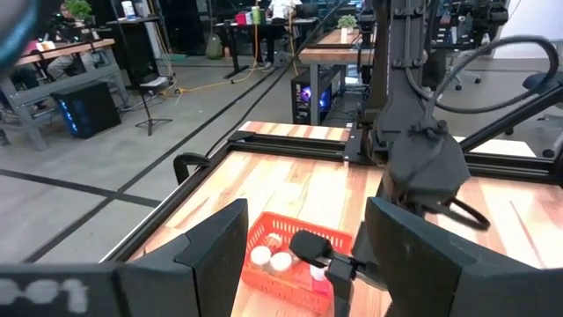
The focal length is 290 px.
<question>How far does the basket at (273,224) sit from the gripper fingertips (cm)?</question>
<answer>36.7 cm</answer>
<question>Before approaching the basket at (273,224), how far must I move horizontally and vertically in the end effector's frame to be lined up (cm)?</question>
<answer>left by 2.8 cm / down by 20.0 cm</answer>
